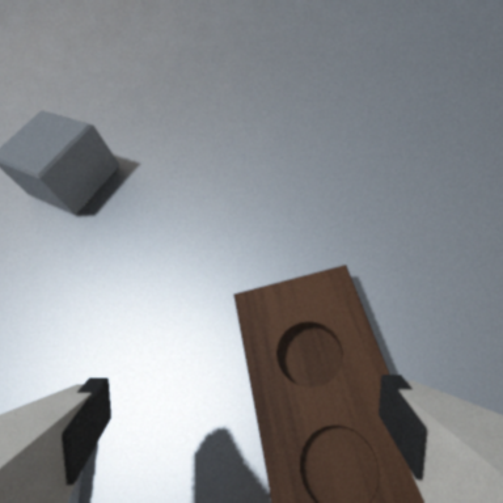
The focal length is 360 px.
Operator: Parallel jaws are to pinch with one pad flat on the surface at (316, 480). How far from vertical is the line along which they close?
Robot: 0 degrees
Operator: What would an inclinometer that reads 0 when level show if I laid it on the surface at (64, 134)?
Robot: 0 degrees
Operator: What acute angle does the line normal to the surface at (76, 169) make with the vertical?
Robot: 90 degrees
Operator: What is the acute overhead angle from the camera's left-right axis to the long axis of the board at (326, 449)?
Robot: 79 degrees
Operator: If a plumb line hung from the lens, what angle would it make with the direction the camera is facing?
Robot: 33 degrees
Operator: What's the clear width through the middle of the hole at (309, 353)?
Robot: 2 cm
